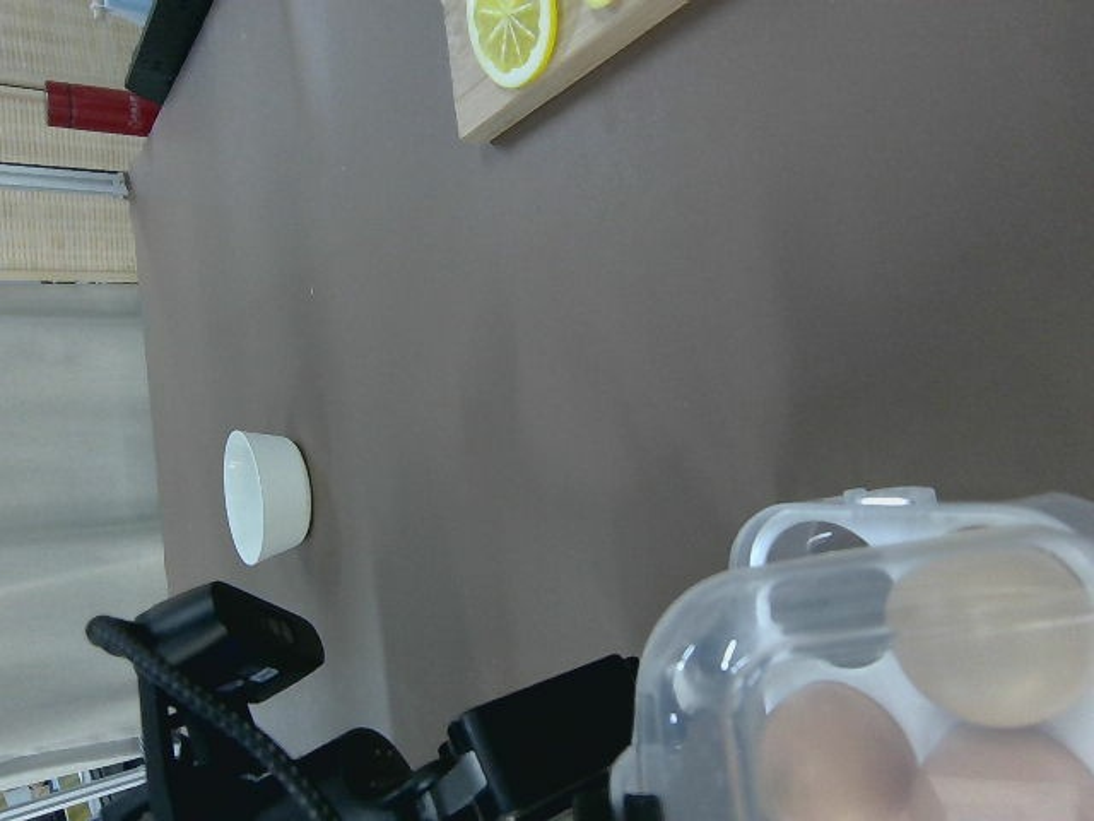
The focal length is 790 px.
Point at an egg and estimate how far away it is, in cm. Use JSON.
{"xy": [833, 753], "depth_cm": 19.2}
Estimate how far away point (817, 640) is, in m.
0.202
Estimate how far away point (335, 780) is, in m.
0.227
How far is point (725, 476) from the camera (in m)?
0.296
